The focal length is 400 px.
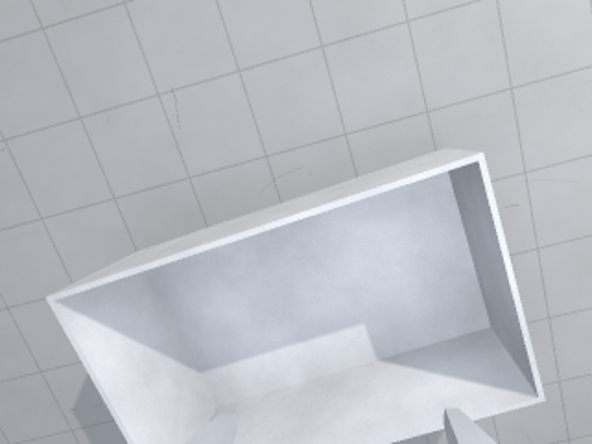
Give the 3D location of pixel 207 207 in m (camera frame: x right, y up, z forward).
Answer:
(-0.050, 0.008, 0.254)

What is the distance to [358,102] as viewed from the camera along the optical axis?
226 mm

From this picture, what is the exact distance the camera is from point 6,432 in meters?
0.312

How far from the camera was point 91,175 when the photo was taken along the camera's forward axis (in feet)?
0.860

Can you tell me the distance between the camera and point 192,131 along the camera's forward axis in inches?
9.69

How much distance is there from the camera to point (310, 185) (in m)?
0.240

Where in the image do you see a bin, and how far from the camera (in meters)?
(314, 321), 0.254 meters

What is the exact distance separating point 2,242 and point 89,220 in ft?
0.189

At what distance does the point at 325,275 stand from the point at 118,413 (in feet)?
0.411

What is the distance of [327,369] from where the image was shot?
0.260m

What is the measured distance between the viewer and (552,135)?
0.691 feet

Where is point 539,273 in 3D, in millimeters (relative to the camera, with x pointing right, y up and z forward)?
(152, -32, 226)

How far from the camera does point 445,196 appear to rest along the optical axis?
225 mm
